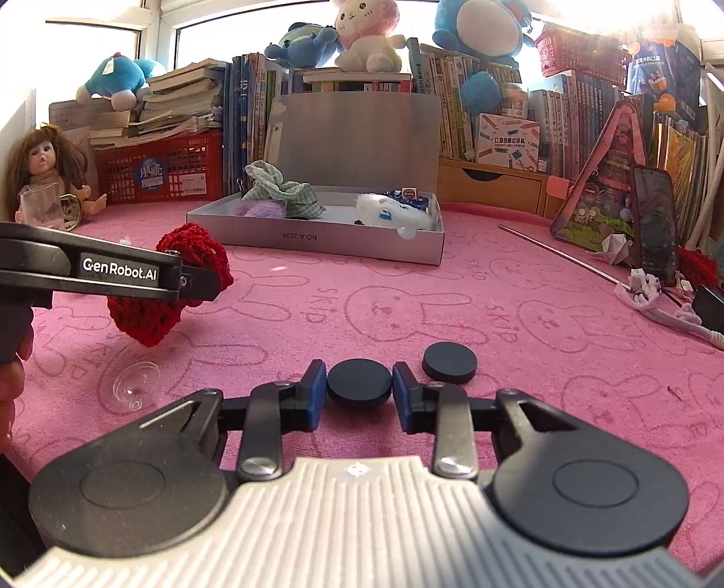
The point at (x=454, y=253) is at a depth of 0.38 metres.
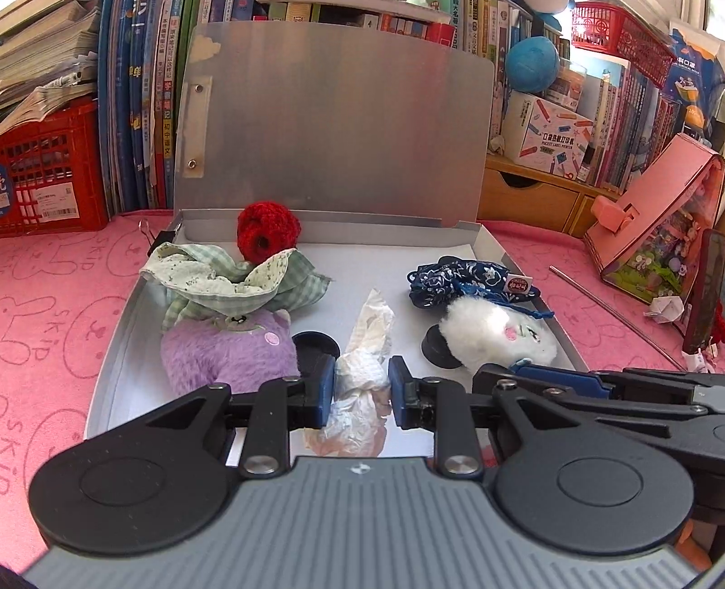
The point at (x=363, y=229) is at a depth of 0.32 metres.
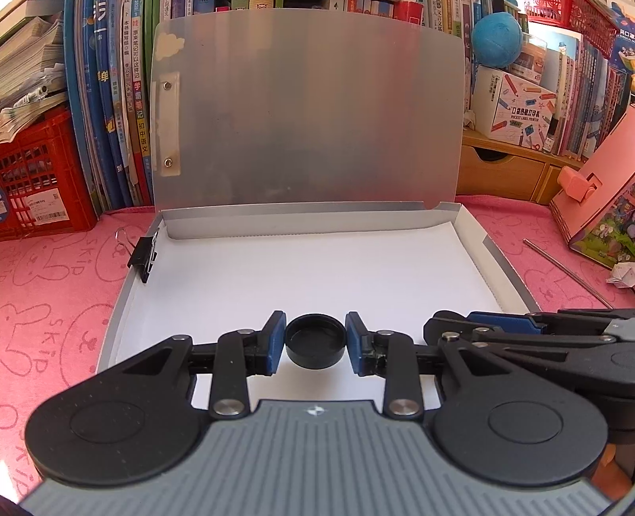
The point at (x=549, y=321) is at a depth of 0.14 metres.
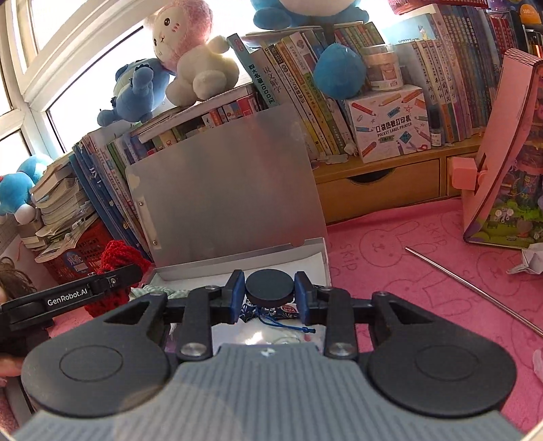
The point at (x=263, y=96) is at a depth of 0.35 metres.
